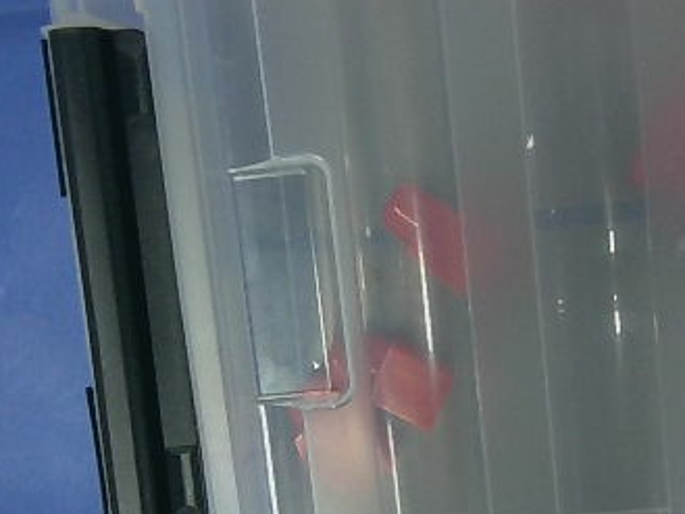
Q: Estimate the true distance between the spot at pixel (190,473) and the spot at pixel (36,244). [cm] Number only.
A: 21.6
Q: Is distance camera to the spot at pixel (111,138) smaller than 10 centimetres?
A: Nope.
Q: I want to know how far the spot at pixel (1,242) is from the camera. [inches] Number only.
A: 20.0
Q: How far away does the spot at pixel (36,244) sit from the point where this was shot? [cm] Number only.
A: 50.5
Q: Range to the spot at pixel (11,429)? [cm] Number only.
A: 51.5
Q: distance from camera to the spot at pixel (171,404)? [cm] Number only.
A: 33.4
